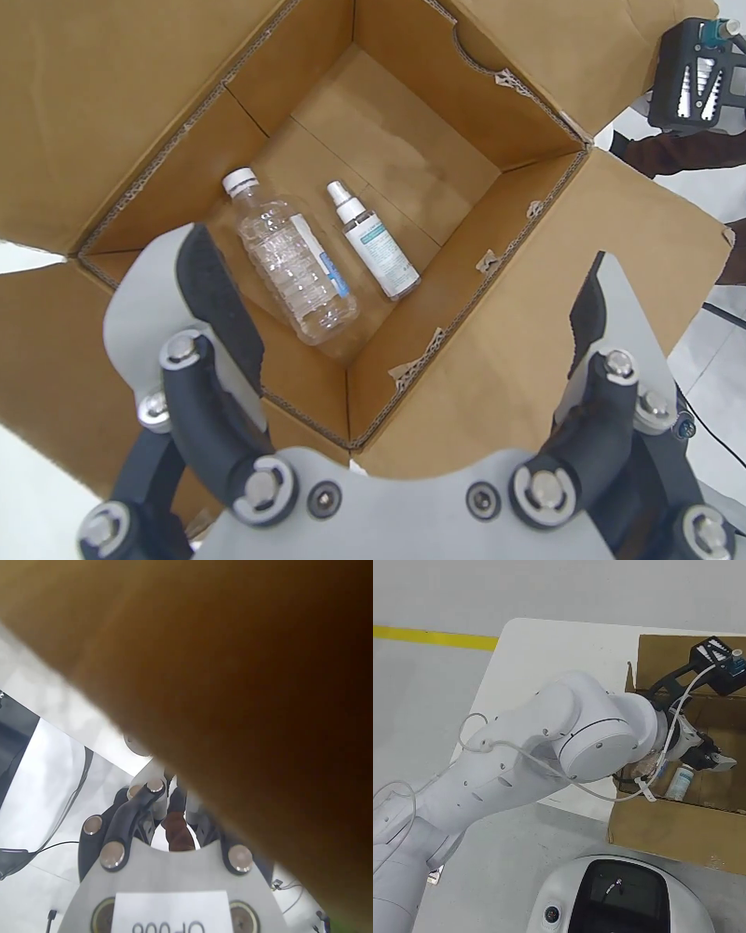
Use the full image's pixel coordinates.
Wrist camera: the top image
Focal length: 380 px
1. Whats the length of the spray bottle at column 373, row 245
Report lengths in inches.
5.5 in.
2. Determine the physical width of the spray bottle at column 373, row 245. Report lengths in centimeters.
4.0 cm.
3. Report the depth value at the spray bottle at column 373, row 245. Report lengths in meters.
0.386 m.
